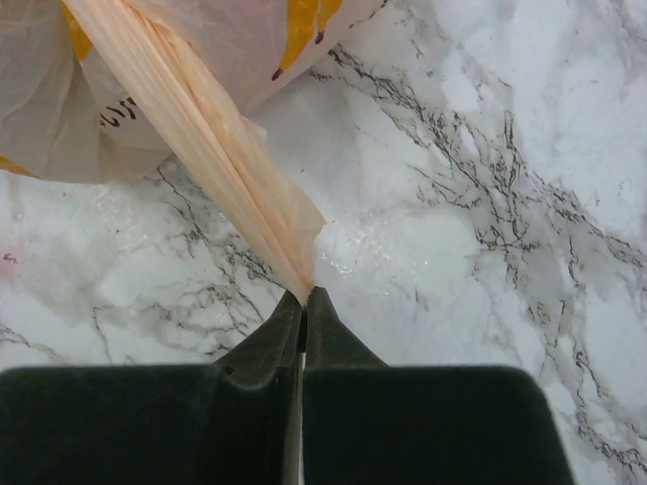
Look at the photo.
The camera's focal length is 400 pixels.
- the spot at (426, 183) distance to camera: 0.220 m
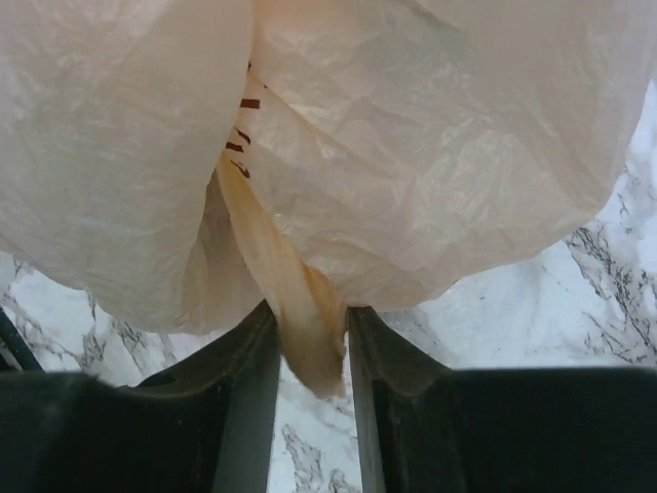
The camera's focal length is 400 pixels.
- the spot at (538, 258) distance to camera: 0.224 m
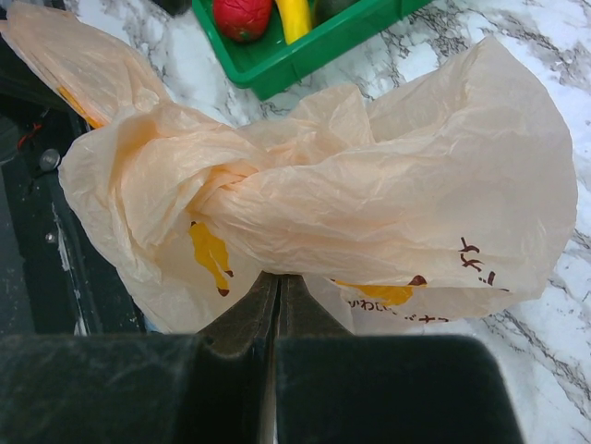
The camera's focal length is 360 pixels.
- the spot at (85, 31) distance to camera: 0.127 m
